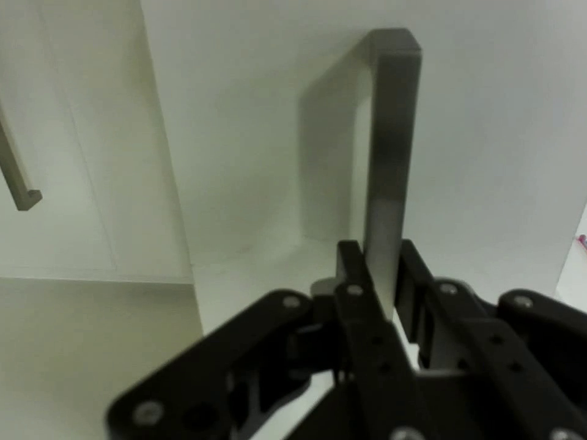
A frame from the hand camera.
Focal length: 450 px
(1) How far back from the lens is the spot at (22,121) (centimeters)? Number only.
Solution: 50.5
(2) Compare the depth of the spot at (288,33) and the grey bar handle near (394,121); which is closer to the camera?
Solution: grey bar handle near (394,121)
(3) Could you estimate how far the spot at (36,276) is from the camera (centimeters)? Number only.
Solution: 64.1
(4) Give the depth of the spot at (373,400) relative to the camera. [centimeters] Number only.
Solution: 7.7
(5) Which has the larger distance to the camera, the spot at (94,54) or the spot at (480,27)?
Solution: spot at (94,54)
(6) Compute the depth of the spot at (161,308) in camera coordinates. [centimeters] Number only.
Solution: 60.5
